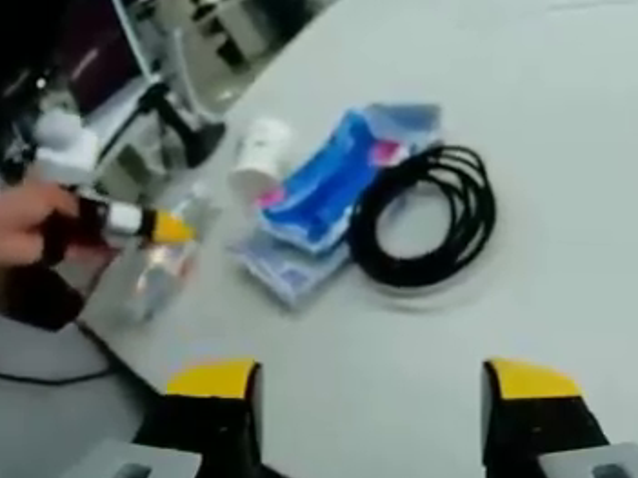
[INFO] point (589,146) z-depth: 9.0 inches.
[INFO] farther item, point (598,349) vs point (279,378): Point (279,378).
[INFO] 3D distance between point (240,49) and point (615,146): 172.6 inches.
